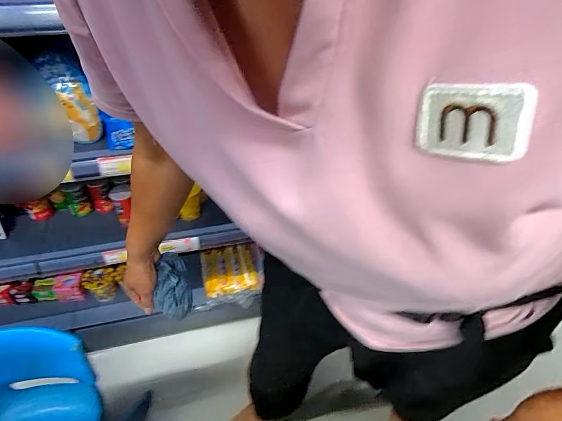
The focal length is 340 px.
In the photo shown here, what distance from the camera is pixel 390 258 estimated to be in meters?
0.208

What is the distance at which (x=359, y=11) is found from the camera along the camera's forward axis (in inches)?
5.94

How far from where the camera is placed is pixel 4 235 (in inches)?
35.27

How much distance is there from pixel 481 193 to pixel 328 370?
1.087 meters

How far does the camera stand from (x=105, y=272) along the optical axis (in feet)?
3.580

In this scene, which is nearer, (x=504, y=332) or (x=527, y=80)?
(x=527, y=80)

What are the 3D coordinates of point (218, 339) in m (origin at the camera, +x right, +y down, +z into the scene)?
(-0.239, 0.490, 1.253)

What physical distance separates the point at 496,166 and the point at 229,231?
90.8cm

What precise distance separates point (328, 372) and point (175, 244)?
64.2 cm

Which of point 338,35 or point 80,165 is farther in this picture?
point 80,165

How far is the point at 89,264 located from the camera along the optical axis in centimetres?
102.8

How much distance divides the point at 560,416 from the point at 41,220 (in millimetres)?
1123

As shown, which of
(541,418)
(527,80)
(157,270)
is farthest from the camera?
(157,270)

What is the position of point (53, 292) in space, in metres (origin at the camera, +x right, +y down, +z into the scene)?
(-0.744, 0.270, 1.045)

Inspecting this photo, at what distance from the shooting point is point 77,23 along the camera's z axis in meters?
0.243

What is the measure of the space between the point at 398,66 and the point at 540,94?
0.176 ft

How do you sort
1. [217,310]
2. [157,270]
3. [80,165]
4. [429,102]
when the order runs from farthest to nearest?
[217,310] > [80,165] > [157,270] > [429,102]

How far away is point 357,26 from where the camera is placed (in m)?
0.155

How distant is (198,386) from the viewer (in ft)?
3.718

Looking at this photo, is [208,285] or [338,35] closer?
[338,35]

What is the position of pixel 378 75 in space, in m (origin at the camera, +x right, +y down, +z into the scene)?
(0.044, -0.062, 0.162)

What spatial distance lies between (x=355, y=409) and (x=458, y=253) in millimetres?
1054

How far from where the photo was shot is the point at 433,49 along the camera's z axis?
0.147 m
